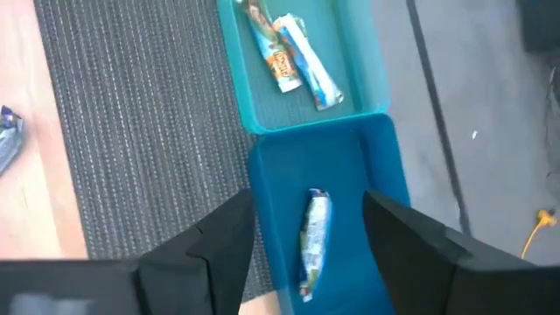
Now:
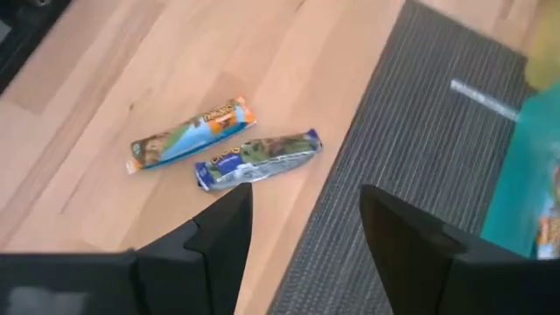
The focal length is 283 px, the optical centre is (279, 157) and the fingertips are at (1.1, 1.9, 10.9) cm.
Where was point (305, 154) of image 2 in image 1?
[4, 139]
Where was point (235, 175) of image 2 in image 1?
out of view
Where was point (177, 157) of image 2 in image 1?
out of view
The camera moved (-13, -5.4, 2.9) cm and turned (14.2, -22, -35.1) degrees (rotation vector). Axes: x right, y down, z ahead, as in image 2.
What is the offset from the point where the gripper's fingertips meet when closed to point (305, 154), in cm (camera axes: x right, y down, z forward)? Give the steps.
Same point in image 1: (4, 139)
Lens distortion: small
With the camera's turn undone = (4, 139) rotated by (-14.2, 22, 35.1) degrees = (189, 112)
Disparity in x = 189 - 305 = -116 px
Pixels from centre = 189 - 279 = -90 px
Depth = (focal length * move right - pixels from centre * move ahead) / disparity = (283 * (-13) - (-90) * 2.9) / (-116) = (-3679 - (-261)) / (-116) = -3418 / (-116) = 29.5 cm
Right of the camera = (x - centre x) * depth / focal length = (305 - 279) * 29.5 / 283 = 2.7 cm
Down from the camera = (y - centre y) * depth / focal length = (154 - 157) * 29.5 / 283 = -0.3 cm
From the fingertips = (right, down, depth) - fingertips = (2.7, -0.3, 29.5) - (1.1, 1.9, 10.9) = (1.6, -2.2, 18.6) cm
Would the fingertips close on that exact spot? no
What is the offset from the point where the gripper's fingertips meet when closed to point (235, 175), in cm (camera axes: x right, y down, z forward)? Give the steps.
Same point in image 1: out of view, so can't triangulate
Depth: about 28.6 cm
Right of the camera = (x - centre x) * depth / focal length = (235 - 279) * 28.6 / 283 = -4.4 cm
Down from the camera = (y - centre y) * depth / focal length = (175 - 157) * 28.6 / 283 = 1.8 cm
From the fingertips = (right, down, depth) - fingertips = (-4.4, 1.8, 28.6) - (1.1, 1.9, 10.9) = (-5.5, -0.1, 17.7) cm
Would the fingertips close on that exact spot? no
